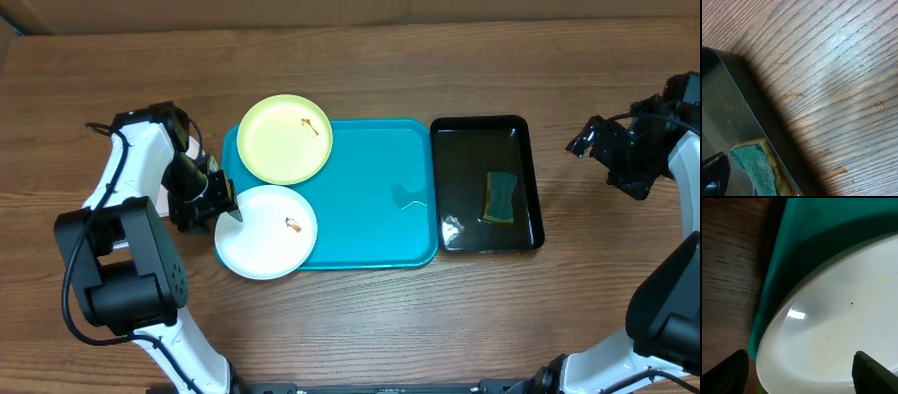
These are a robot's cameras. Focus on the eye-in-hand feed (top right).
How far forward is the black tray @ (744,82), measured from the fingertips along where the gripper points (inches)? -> Measured along the approach axis, the fingertips are short of the black tray @ (744,82) by 4.6 in.
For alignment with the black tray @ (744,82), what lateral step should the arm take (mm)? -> For the fingers to line up with the black tray @ (744,82), the hand should shift 78 mm left.
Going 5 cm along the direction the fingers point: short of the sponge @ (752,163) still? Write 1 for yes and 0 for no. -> 1
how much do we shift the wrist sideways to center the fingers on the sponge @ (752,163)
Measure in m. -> The arm's lateral step to align the jaws with the sponge @ (752,163) is 0.075 m left.
